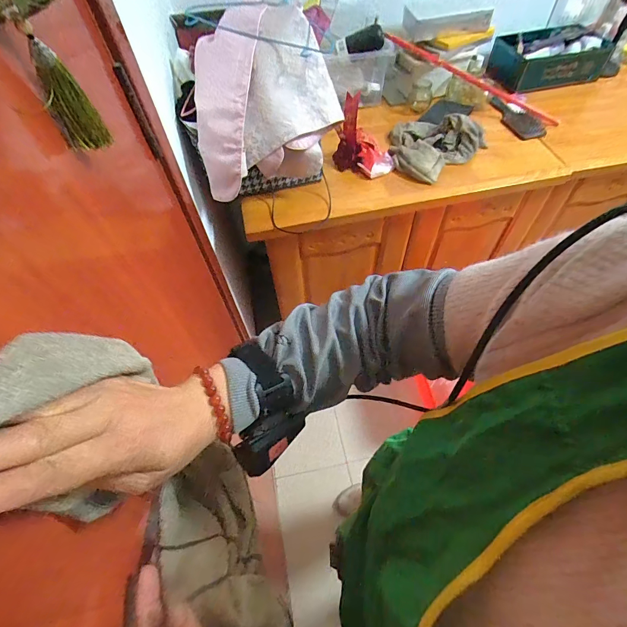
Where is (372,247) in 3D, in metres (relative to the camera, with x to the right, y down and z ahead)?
(0.171, -0.191, 1.023)

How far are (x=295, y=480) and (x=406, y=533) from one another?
1.108 m

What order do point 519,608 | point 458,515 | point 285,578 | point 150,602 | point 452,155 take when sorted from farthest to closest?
point 285,578
point 452,155
point 150,602
point 458,515
point 519,608

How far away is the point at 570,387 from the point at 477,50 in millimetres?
1320

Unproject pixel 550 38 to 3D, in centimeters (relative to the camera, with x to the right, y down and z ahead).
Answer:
(77.1, -89.2, 115.1)

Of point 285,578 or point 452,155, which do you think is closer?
point 452,155

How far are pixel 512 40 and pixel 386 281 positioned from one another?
1367mm

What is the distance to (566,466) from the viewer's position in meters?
0.165

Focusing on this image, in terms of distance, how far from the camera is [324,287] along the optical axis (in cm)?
113.3

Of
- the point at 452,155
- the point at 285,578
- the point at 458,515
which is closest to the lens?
the point at 458,515

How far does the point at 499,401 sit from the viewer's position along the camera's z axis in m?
0.208

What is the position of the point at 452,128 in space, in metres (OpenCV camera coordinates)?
(0.370, -0.494, 0.946)

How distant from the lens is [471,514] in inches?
7.79

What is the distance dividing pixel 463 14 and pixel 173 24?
2.691ft

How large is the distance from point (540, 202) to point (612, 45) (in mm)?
686

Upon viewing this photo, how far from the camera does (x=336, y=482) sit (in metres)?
1.258

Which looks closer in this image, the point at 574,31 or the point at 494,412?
the point at 494,412

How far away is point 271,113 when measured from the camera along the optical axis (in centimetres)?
75.1

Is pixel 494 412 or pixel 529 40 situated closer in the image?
pixel 494 412

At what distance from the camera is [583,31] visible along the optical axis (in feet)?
3.912

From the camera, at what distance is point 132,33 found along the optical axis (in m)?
1.250

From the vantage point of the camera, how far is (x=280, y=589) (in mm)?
1072

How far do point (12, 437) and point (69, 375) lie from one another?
0.130 feet
